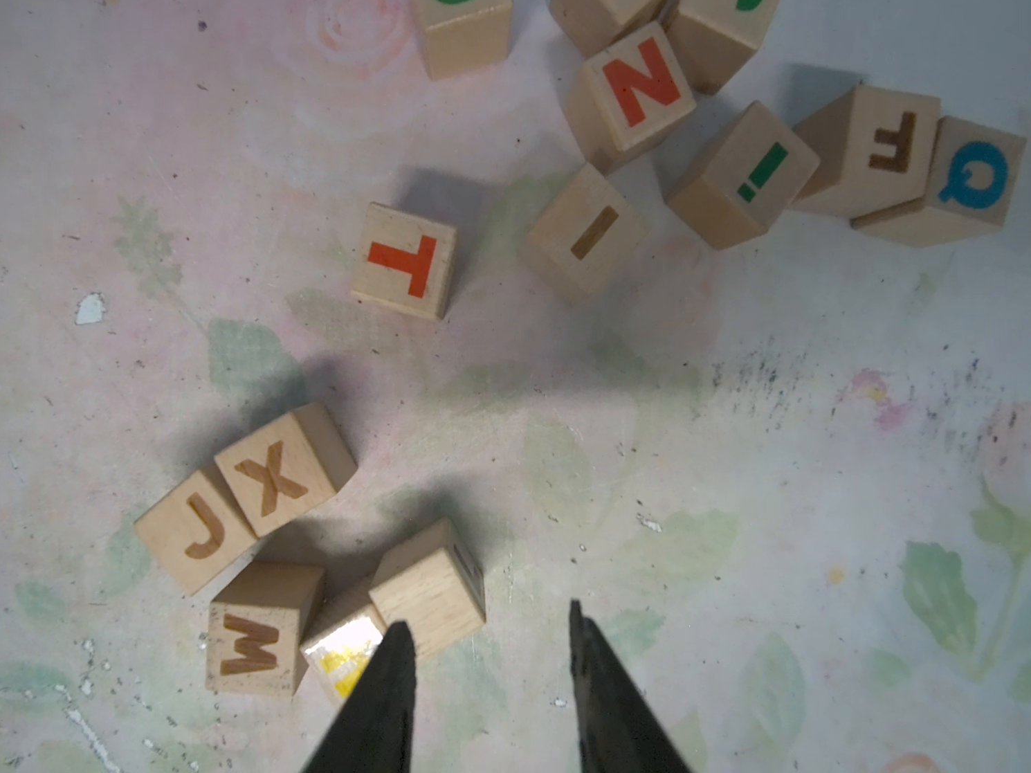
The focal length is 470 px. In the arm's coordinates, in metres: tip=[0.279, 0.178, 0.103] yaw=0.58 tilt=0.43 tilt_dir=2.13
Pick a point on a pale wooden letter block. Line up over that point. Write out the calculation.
Pale wooden letter block: at (260, 612)
Where the gripper would land: (488, 495)
Offset right in the picture ≈ -0.077 m
Offset up in the picture ≈ -0.028 m
Picture right, in the arm's axes = (cos(yaw), sin(yaw)) = (cos(0.58), sin(0.58)) = (0.836, 0.548)
Picture up, in the arm's axes = (-sin(yaw), cos(yaw)) = (-0.548, 0.836)
Move = offset right × picture right + offset up × picture up = -0.077 × (0.836, 0.548) + (-0.028) × (-0.548, 0.836) = (-0.049, -0.066) m
Goal = tip + move = (0.279, 0.178) + (-0.049, -0.066) = (0.230, 0.112) m
Length of the move = √((-0.049)² + (-0.066)²) = 0.082 m
Lined up before the move (within 0.02 m)? 0.082 ≥ 0.02, so no
